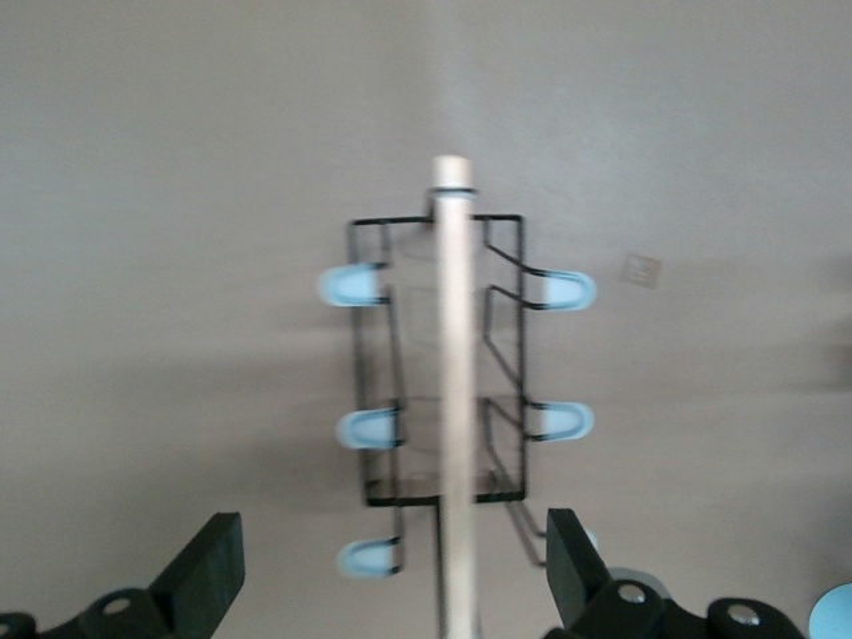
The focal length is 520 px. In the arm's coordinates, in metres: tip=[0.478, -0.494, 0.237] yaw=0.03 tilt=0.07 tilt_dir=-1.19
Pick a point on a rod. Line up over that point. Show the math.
Rod: at (453, 401)
Spot straight below the gripper: (409, 357)
Offset right in the image ≈ 0.023 m
Offset up in the image ≈ 0.016 m (as if seen from straight overhead; perspective puts the point's pixel below the landing spot)
Image right, in the arm's axes = (cos(yaw), sin(yaw)) = (cos(0.03), sin(0.03)) = (1.000, 0.030)
Image up, in the arm's axes = (-sin(yaw), cos(yaw)) = (-0.030, 1.000)
Move = offset right * image right + offset up * image up = 0.023 * (1.000, 0.030) + 0.016 * (-0.030, 1.000) = (0.023, 0.017) m
New position = tip + move = (0.478, -0.494) + (0.023, 0.017) = (0.501, -0.477) m
Distance to move = sqrt(0.023^2 + 0.017^2) = 0.029 m
Lined up to begin with (within 0.02 m)? 0.029 >= 0.02, so no
